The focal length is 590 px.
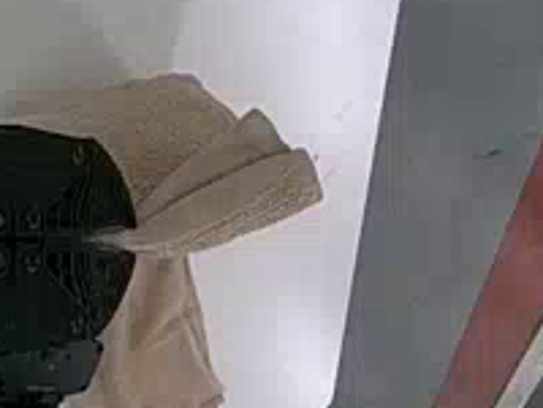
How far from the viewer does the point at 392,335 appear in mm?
2957

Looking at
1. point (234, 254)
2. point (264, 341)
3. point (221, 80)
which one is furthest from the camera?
point (264, 341)

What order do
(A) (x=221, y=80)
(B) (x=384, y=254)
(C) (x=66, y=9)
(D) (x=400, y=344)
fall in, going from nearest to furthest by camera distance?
1. (C) (x=66, y=9)
2. (A) (x=221, y=80)
3. (B) (x=384, y=254)
4. (D) (x=400, y=344)

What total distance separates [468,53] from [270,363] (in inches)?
56.45

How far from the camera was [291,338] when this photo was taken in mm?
818

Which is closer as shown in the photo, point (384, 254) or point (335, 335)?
point (335, 335)

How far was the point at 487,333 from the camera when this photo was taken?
3.599 metres

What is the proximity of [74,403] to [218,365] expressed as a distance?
189 millimetres

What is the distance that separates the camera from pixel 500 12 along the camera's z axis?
6.010ft

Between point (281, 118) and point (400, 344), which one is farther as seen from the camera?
point (400, 344)

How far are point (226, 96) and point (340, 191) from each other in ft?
0.663

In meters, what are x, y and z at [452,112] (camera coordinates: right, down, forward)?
(0.641, -0.322, 2.049)

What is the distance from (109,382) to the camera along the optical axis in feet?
2.160

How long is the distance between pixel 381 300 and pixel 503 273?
2.998ft

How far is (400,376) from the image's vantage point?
3.350 meters

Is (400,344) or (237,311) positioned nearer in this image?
(237,311)

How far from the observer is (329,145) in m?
0.614

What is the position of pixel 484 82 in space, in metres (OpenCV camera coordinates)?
(0.751, -0.425, 2.028)

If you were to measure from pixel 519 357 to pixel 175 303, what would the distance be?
427.0 cm

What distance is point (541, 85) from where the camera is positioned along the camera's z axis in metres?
2.194

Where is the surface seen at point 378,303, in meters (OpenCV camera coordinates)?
(0.498, 0.458, 2.664)

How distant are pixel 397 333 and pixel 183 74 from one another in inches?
106.21

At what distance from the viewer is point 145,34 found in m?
0.454
